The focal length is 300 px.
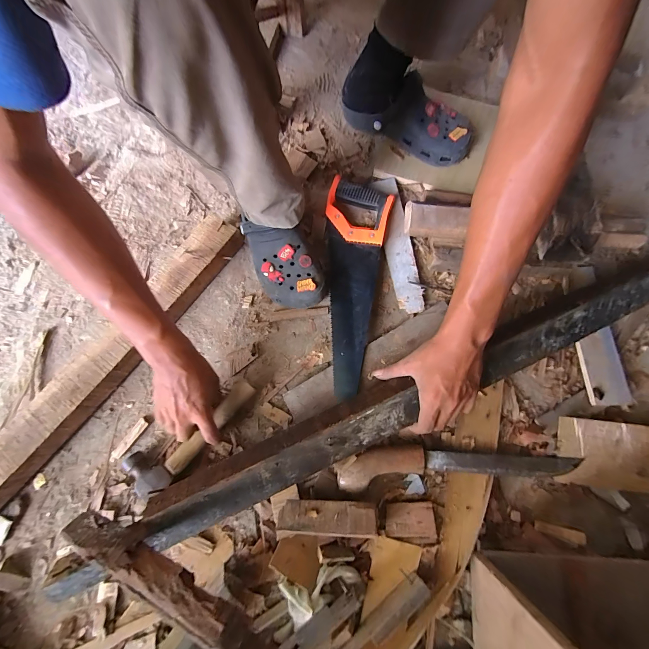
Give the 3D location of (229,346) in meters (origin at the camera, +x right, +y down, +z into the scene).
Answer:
(-0.165, 0.039, 0.518)

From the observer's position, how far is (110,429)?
48.5 centimetres

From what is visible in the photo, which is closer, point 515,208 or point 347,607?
point 515,208

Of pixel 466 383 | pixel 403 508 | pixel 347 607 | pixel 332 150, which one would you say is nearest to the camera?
pixel 466 383

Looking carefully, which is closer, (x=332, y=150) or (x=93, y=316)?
(x=93, y=316)

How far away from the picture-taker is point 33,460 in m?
0.434

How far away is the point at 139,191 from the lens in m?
0.591

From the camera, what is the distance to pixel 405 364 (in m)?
0.398

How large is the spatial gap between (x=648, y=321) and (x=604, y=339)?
0.102 m

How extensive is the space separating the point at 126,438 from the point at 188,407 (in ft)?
0.556

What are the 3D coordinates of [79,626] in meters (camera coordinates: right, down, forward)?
(-0.340, 0.420, 0.415)

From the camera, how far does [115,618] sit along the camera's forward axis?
415mm

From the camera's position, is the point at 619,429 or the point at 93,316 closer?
the point at 619,429

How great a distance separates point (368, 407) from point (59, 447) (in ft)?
1.603

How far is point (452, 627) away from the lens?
16.46 inches

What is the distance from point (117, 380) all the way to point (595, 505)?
757mm

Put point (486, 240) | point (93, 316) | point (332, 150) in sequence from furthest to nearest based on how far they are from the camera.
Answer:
1. point (332, 150)
2. point (93, 316)
3. point (486, 240)

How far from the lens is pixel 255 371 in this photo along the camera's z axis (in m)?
0.507

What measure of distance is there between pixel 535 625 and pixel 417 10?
73.3 cm

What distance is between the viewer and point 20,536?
0.445 m

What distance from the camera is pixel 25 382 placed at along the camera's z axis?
50.1 cm

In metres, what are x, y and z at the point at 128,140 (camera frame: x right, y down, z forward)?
(-0.431, -0.406, 0.658)

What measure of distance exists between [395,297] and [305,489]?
34.7 cm
